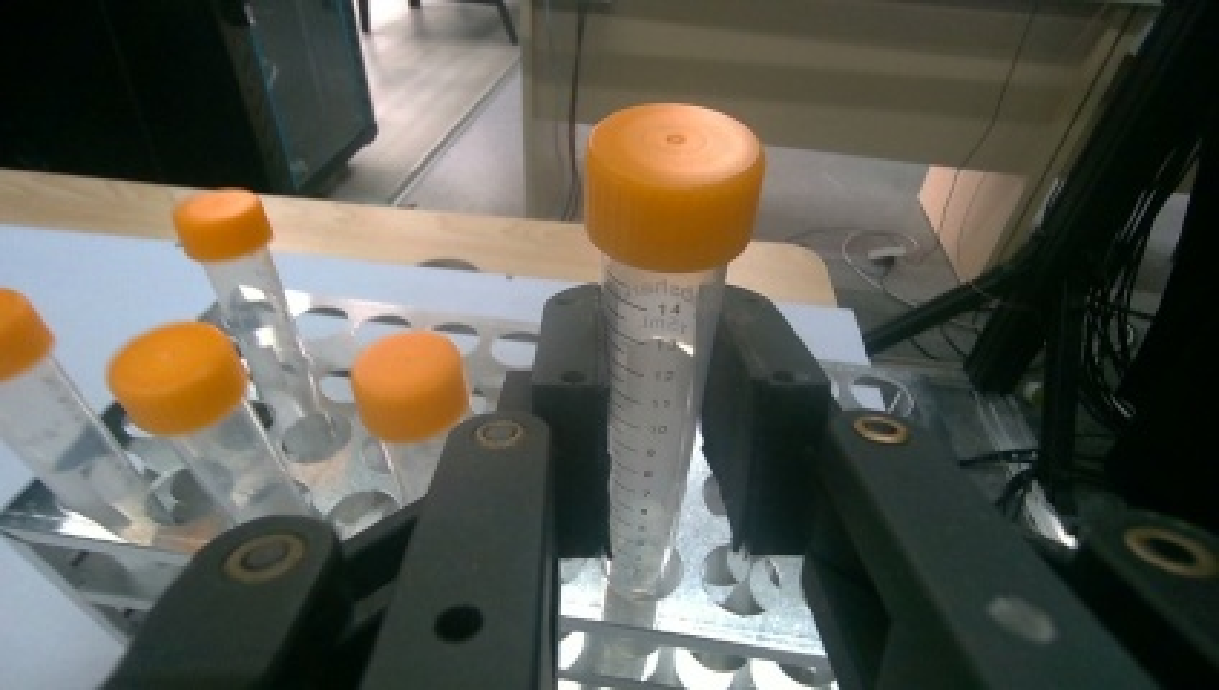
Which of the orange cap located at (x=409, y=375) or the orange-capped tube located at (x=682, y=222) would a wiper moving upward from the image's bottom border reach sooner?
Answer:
the orange cap
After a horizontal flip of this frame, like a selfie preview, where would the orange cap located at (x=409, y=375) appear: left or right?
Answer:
right
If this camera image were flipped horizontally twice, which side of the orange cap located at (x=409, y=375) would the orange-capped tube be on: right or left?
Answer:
right
